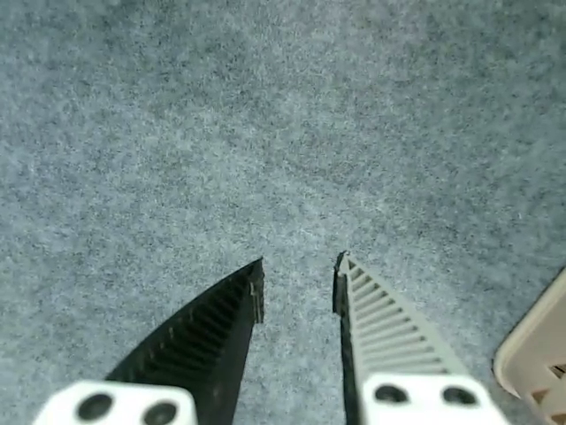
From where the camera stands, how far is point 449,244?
194mm

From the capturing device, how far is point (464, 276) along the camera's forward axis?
0.197 metres

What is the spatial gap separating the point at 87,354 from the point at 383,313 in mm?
179

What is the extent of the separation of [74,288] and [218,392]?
0.155 metres

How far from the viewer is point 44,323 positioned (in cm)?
21.3

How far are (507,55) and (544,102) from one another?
0.089 ft

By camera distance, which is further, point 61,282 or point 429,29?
point 61,282

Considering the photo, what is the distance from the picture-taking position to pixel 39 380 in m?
0.221

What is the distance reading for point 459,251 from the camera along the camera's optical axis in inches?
7.67

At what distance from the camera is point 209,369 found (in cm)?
8.7

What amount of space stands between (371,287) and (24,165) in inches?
6.99

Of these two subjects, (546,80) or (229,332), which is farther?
(546,80)

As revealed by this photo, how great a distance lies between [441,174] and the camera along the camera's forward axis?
0.187 m

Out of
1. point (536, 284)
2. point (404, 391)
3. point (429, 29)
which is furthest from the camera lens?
point (536, 284)

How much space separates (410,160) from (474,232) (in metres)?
0.047

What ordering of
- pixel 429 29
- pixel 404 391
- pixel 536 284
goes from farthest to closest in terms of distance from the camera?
pixel 536 284, pixel 429 29, pixel 404 391

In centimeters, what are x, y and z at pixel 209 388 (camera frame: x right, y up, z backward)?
(-1.5, -3.6, -8.2)

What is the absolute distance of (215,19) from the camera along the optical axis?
17.8 centimetres

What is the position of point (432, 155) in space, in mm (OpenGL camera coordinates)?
(69, 27, -186)

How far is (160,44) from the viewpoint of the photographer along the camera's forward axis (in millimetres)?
181

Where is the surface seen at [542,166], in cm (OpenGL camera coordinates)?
(12.0, 2.2, -18.5)

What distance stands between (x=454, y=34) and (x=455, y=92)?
2.5 cm

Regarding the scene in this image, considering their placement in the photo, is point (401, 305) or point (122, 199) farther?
point (122, 199)
